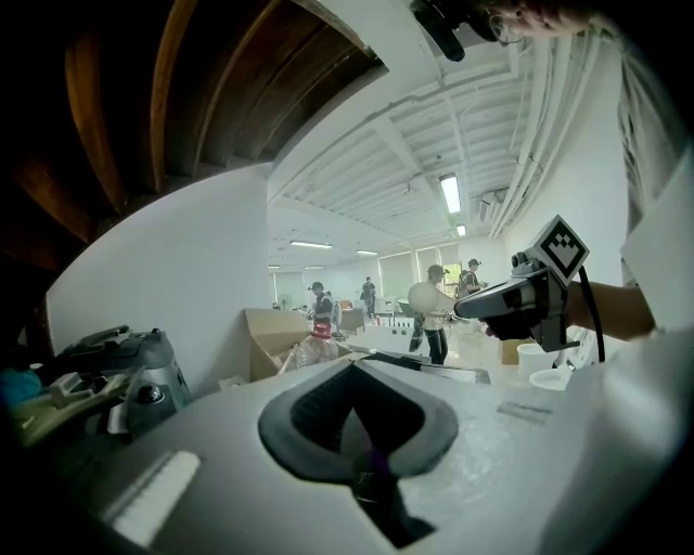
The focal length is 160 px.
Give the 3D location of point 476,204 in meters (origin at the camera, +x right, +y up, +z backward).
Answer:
(2.538, 1.485, -2.555)

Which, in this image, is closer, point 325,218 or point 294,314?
point 294,314

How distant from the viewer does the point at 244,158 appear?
1.053 metres

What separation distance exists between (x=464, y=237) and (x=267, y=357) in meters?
4.799

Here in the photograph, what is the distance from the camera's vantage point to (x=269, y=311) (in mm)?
1302

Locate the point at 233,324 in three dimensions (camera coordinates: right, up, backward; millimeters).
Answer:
(-861, -342, -1070)

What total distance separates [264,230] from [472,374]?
1.699m

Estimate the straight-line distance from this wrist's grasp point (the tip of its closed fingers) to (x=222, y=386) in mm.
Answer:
1167

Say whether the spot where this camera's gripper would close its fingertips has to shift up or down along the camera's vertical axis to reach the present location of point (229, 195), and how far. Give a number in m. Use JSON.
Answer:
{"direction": "up", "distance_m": 0.727}

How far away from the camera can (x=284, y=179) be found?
146.7cm

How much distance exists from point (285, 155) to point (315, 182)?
819mm

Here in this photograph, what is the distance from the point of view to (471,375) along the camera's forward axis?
0.466 meters

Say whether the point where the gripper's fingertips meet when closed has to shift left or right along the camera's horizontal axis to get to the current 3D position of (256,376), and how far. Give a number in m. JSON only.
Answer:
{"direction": "left", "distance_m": 0.597}

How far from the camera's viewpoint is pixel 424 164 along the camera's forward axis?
1662mm

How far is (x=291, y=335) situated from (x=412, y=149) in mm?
2223

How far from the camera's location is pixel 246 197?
3.899ft

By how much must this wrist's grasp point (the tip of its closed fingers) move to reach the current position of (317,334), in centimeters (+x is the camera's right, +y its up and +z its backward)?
(-17.3, -24.6, -74.6)

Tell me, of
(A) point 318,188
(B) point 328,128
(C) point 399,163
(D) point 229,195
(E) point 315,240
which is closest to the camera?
(B) point 328,128

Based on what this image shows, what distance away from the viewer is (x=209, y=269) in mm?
954

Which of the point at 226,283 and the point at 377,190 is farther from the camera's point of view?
the point at 377,190

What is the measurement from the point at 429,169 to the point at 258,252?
2.044 m

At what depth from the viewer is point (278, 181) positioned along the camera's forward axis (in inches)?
58.21

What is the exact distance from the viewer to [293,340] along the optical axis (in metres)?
1.287

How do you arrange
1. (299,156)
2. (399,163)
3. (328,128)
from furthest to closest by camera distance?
(399,163) > (299,156) > (328,128)

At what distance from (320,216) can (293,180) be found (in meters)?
1.193

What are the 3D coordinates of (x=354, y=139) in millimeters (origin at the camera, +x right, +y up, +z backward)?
(64, 1370, -1303)

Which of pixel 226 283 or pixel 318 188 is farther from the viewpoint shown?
pixel 318 188
